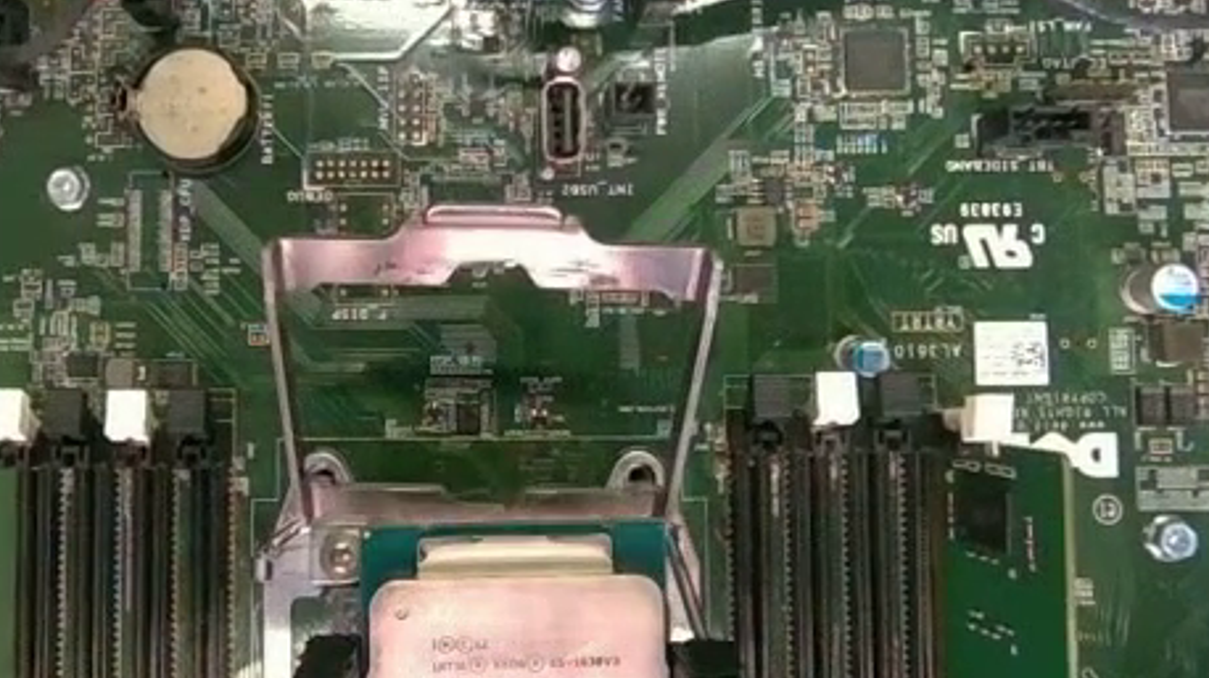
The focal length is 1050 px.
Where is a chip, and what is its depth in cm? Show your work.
Location: (875, 51)
Edge pixels: (843, 60), (909, 60)
Span in the image = 909 - 843 = 66 px
Physical span: about 1.2 cm
Depth = focal length * physical span / span in the image = 1050 * 1.2 / 66 = 19.1 cm
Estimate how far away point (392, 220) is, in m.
0.187
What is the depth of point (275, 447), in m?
0.185
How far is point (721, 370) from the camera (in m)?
0.185
